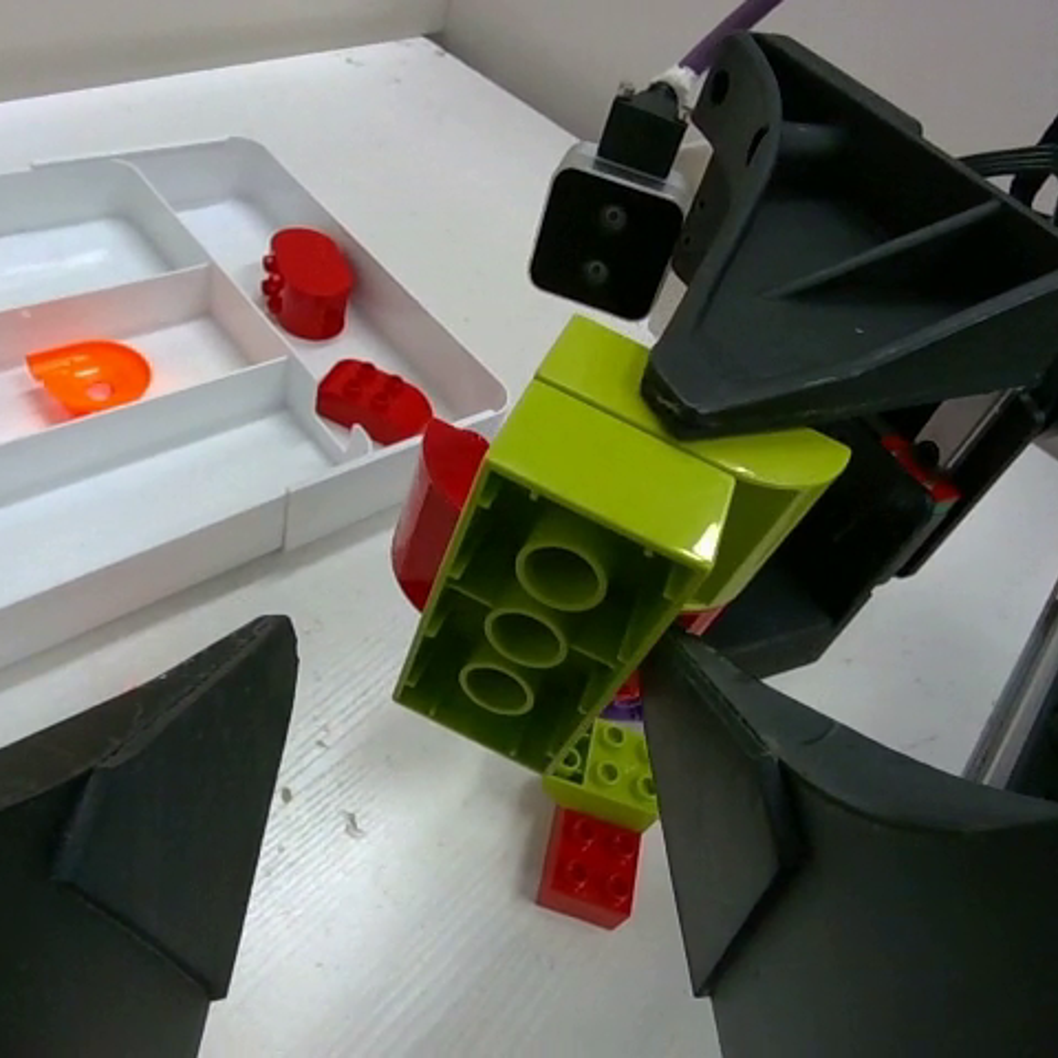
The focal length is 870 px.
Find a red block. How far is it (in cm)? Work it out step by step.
Pixel: (591, 858)
Endpoints: (581, 917), (602, 822)
Size in pixels = sqrt((602 - 581)^2 + (917 - 822)^2) = 97 px
Real size: about 3.4 cm
Depth = focal length * real size / size in pixels = 870 * 3.4 / 97 = 30.5 cm
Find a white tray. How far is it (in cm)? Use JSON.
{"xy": [29, 523], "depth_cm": 36.4}
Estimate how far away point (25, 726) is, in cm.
31.4
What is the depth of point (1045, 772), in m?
0.418
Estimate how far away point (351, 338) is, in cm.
49.5
